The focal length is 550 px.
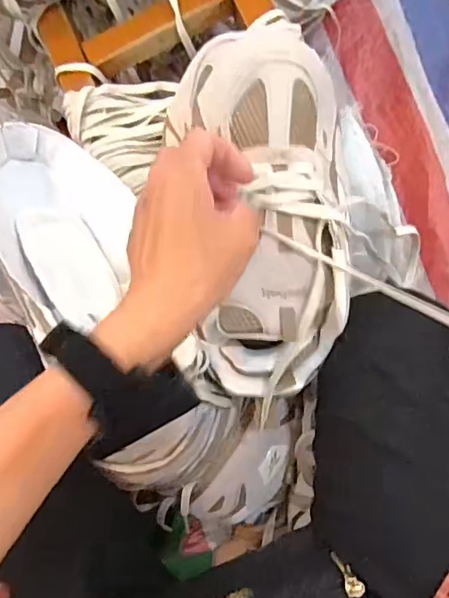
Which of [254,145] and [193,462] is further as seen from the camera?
[193,462]

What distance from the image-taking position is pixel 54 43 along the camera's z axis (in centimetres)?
60.7

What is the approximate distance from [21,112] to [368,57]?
52.5 cm

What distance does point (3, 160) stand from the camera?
0.46 meters

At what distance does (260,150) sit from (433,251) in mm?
448

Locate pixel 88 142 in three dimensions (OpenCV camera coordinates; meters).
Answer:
(-0.130, -0.148, 0.548)

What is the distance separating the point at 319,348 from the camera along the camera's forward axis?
409 mm

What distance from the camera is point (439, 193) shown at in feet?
2.52

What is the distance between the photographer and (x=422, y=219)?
29.63 inches

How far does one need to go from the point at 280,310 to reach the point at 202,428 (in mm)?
134

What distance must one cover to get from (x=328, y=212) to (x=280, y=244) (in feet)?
0.13

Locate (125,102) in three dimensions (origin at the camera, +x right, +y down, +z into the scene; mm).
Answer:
(-95, -189, 557)

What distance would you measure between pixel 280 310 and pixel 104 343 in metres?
0.15

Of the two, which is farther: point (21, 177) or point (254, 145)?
point (21, 177)

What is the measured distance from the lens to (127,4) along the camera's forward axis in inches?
25.19

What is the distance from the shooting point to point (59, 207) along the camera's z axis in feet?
1.61

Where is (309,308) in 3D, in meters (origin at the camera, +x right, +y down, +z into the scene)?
(0.058, 0.007, 0.373)

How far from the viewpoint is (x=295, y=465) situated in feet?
1.53

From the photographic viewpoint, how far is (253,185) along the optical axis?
1.232 feet

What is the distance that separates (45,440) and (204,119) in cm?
25.1
